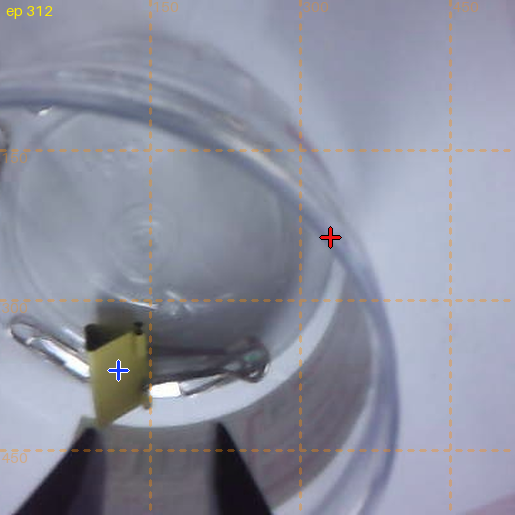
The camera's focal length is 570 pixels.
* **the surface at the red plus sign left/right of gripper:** right
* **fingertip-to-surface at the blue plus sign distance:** 4.8 cm
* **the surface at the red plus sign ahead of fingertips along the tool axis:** 5.5 cm
